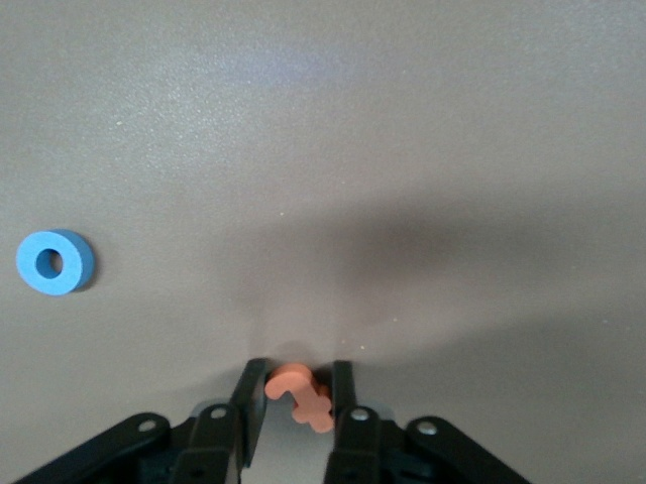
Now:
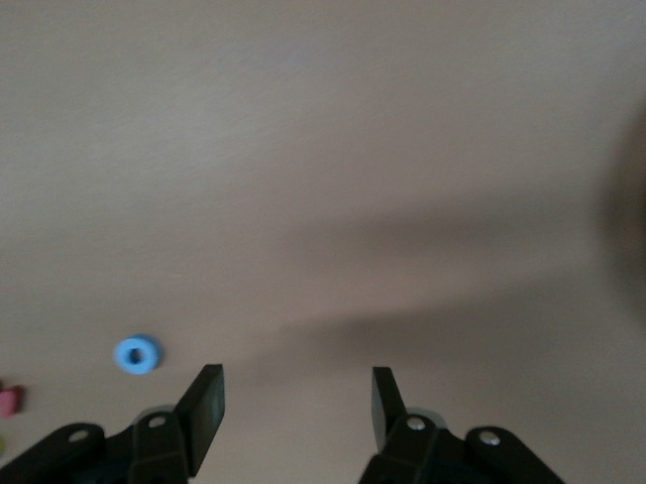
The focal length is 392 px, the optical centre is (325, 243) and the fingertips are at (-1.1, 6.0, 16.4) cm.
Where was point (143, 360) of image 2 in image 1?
[60, 272]
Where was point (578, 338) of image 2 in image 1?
out of view
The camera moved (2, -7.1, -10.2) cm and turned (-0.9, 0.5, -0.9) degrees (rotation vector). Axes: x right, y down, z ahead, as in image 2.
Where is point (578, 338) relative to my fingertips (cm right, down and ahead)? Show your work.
Match in image 1: out of view, so can't triangulate
Depth by eye ≈ 23.9 cm
Right of the camera ≈ 15.6 cm
Down from the camera ≈ 5.9 cm
Offset = (right, down, depth) − fingertips = (15.6, 5.9, 23.9) − (-1.1, 6.0, 16.4) = (16.7, -0.1, 7.5) cm
Between the fingers? no
